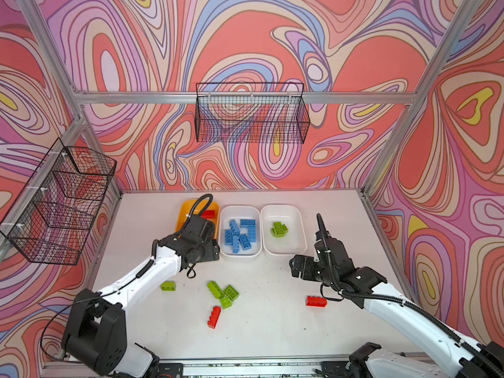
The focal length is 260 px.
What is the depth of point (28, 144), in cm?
73.3
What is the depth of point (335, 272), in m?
0.612
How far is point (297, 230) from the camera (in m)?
1.084
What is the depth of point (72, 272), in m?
0.917
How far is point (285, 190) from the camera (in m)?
1.288
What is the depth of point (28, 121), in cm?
73.1
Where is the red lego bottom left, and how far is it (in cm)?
(214, 315), 84.5 cm
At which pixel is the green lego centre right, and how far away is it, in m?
(280, 233), 1.038 m
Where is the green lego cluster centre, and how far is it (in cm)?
(227, 296), 89.0 cm
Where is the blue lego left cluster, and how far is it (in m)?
(228, 234), 1.051 m
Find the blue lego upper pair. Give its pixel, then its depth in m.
(234, 230), 1.064 m
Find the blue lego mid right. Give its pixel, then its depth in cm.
(244, 223), 108.8 cm
